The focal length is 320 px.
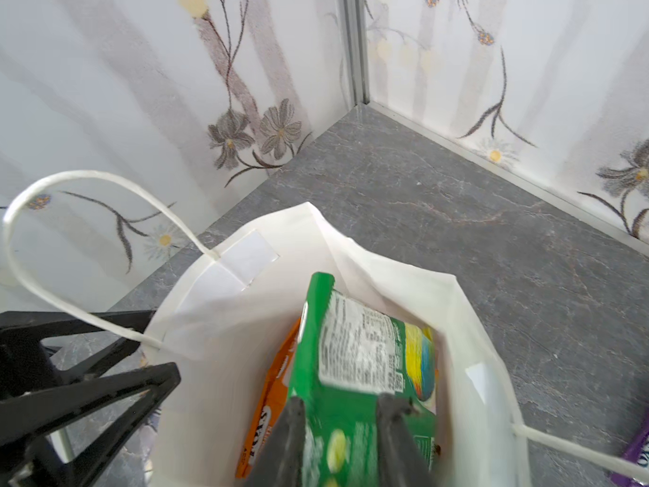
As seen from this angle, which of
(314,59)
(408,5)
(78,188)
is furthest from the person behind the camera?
(314,59)

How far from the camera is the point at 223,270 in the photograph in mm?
244

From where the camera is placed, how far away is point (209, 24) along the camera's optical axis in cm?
44.6

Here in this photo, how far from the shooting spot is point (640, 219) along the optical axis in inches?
17.41

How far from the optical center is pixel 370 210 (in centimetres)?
54.1

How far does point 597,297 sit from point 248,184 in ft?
1.947

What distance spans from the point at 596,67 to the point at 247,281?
0.472 meters

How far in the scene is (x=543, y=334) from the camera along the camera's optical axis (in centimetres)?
40.1

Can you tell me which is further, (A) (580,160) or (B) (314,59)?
(B) (314,59)

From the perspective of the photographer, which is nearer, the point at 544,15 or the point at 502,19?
the point at 544,15

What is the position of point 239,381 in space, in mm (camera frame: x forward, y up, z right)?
(287, -112, -73)

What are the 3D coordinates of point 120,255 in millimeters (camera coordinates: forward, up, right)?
(548, -17, -337)

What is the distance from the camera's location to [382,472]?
69 mm

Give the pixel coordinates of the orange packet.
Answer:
(264,427)

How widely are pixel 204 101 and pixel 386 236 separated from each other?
34.8cm

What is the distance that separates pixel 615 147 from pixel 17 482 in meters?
0.625

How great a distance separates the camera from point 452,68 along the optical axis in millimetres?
518

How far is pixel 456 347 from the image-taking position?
184mm
